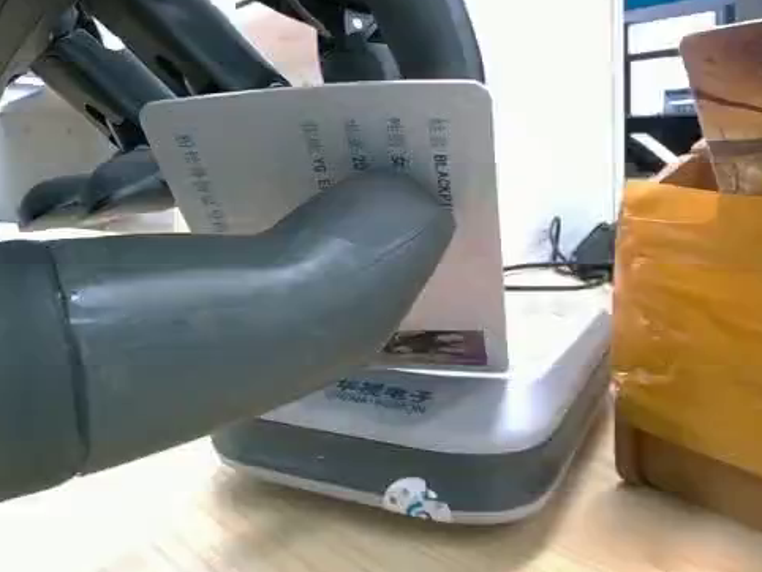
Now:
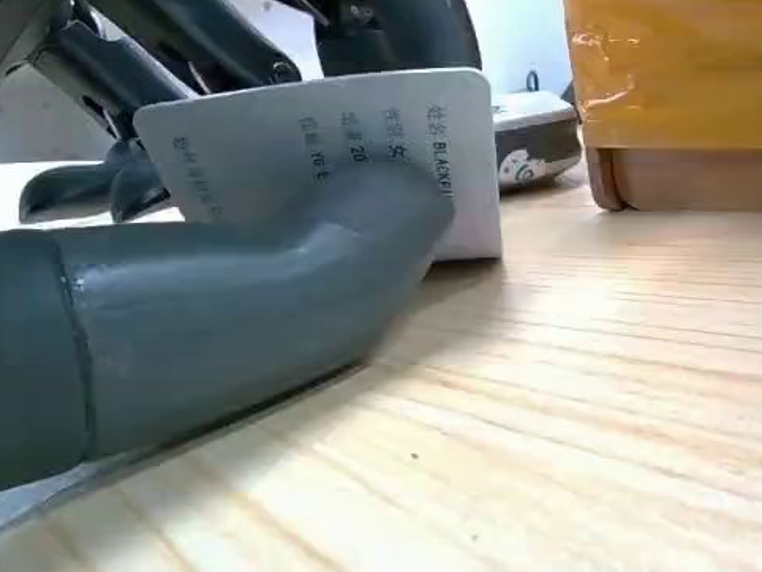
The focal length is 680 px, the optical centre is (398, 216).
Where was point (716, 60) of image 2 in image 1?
[760, 385]
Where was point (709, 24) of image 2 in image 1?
[758, 350]
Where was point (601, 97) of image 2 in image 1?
[638, 373]
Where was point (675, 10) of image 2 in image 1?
[728, 326]
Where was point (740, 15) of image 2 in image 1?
out of view
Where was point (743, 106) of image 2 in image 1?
out of view
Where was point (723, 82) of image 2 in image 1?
out of view
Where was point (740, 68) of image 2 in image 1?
out of view
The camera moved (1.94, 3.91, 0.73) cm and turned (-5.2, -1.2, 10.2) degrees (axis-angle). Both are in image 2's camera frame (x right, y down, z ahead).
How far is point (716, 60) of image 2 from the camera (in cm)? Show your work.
Same point in image 1: (760, 385)
Lens distortion: small
Corrected for the turn = (760, 385) rotated by (5.2, 1.2, -10.2) degrees = (792, 255)
Shift in y = 255 − 60 = 195 px
Pixels from centre = 255 − 216 = 39 px
Depth = (focal length × move down − pixels from centre × move ahead) / shift = (680 × 3.91 − 39 × 0.73) / 195 = (2658.8 − 28.47) / 195 = 2630.33 / 195 = 13.5 cm
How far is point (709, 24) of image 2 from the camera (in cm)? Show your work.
Same point in image 1: (758, 350)
Lens distortion: small
Corrected for the turn = (758, 350) rotated by (5.2, 1.2, -10.2) degrees = (786, 221)
Shift in y = 221 − 24 = 197 px
Pixels from centre = 221 − 216 = 5 px
Depth = (focal length × move down − pixels from centre × move ahead) / shift = (680 × 3.91 − 5 × 0.73) / 197 = (2658.8 − 3.65) / 197 = 2655.15 / 197 = 13.5 cm
